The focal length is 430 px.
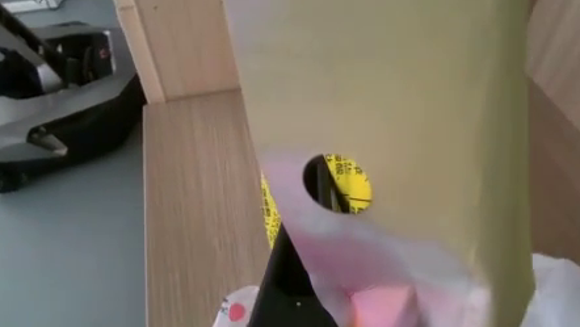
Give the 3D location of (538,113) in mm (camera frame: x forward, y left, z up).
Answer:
(451, -267, 54)

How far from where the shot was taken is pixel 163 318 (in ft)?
1.019

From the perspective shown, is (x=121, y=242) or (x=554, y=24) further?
(x=121, y=242)

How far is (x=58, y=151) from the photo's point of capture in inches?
53.75

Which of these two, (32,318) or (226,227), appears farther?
(32,318)

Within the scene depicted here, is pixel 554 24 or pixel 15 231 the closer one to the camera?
pixel 554 24

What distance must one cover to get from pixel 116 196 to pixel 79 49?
1.719 feet

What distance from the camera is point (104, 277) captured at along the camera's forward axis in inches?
42.53

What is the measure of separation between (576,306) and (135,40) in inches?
16.29

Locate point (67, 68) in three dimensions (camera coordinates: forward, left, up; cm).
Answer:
(142.9, 71.7, 30.3)

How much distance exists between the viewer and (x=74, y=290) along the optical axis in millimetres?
1063

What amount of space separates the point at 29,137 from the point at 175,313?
4.325ft

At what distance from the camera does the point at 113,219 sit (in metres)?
1.198

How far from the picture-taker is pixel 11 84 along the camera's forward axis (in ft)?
4.636

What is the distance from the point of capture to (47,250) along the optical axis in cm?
114.5

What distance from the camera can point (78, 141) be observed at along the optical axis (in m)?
1.282

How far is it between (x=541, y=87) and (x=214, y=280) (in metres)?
0.411
